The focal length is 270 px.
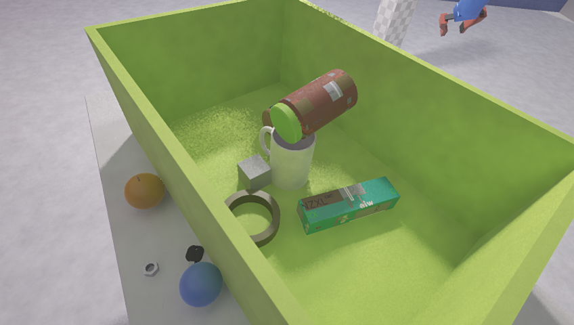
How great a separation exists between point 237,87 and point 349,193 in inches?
15.16

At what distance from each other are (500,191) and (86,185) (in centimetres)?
147.6

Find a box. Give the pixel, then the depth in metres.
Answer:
(346, 204), 0.457 metres

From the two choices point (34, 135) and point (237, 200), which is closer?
point (237, 200)

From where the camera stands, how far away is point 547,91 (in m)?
2.102

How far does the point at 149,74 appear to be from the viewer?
1.700 ft

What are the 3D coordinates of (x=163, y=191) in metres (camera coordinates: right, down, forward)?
(-0.208, 0.050, 0.462)

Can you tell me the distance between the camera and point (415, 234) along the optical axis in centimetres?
47.5

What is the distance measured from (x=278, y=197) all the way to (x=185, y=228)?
166 mm

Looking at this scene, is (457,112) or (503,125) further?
(457,112)

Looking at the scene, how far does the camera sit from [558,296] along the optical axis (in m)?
1.071

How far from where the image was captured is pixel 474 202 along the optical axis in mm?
458

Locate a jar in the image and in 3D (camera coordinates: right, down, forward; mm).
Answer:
(313, 105), at (40, -85, 414)

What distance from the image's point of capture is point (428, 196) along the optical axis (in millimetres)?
525

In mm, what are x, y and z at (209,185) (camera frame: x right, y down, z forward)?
(-69, 21, 246)

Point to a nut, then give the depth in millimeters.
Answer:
[149,265], 403 millimeters

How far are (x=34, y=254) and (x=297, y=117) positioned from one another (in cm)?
120.5

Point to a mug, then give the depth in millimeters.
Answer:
(288, 161), 455 millimeters

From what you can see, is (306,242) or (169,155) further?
(306,242)

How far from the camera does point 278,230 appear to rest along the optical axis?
1.509 feet

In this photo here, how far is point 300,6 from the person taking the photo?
1.886 feet
